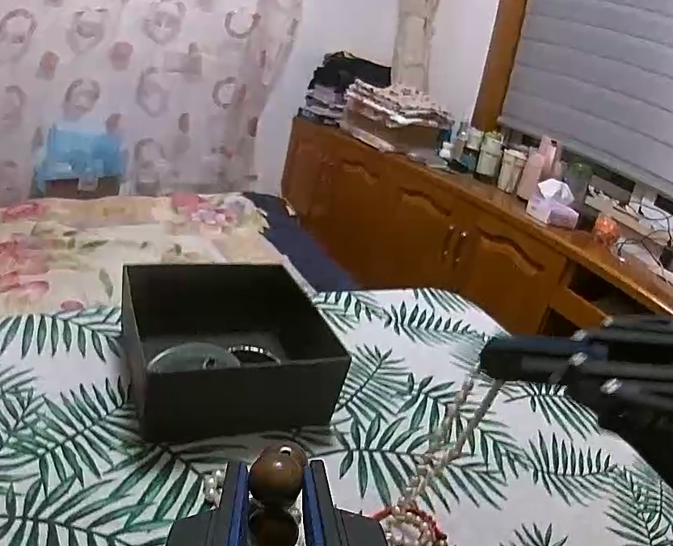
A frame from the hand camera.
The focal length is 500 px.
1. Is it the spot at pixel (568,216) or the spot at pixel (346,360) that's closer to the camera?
The spot at pixel (346,360)
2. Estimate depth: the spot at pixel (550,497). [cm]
31 centimetres
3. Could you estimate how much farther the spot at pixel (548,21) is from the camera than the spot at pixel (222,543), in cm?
165 centimetres
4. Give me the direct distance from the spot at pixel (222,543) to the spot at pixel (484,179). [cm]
190 centimetres
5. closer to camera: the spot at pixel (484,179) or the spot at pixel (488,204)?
The spot at pixel (488,204)
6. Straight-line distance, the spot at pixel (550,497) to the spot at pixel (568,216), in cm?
130 centimetres
